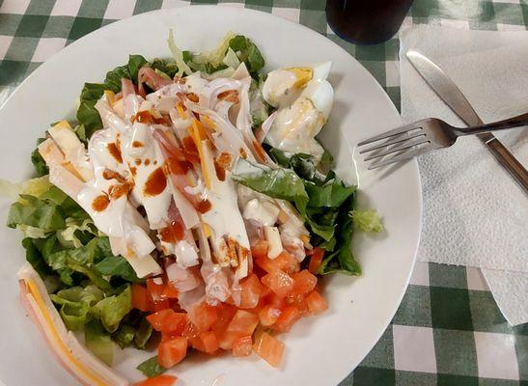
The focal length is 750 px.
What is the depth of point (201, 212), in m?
0.478
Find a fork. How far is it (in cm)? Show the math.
Pixel: (425, 138)
Edges: (359, 151), (527, 117)
Span in pixels = sqrt((527 - 359)^2 + (151 - 117)^2) = 171 px
Real span ≈ 11.3 cm
Depth = focal length * real span / span in pixels = 750 * 11.3 / 171 = 49.6 cm
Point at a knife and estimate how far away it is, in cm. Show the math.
Pixel: (466, 114)
Edges: (411, 50), (527, 193)
Span in pixels = sqrt((527 - 411)^2 + (193 - 50)^2) = 184 px
Real span ≈ 14.2 cm
Depth = focal length * real span / span in pixels = 750 * 14.2 / 184 = 57.9 cm
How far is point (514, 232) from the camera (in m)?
0.525
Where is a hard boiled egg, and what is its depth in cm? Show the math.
Pixel: (303, 120)
Edges: (284, 150), (327, 81)
Span in pixels = sqrt((327 - 284)^2 + (150 - 81)^2) = 81 px
Real span ≈ 5.6 cm
Depth = focal length * real span / span in pixels = 750 * 5.6 / 81 = 51.9 cm
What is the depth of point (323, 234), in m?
0.485
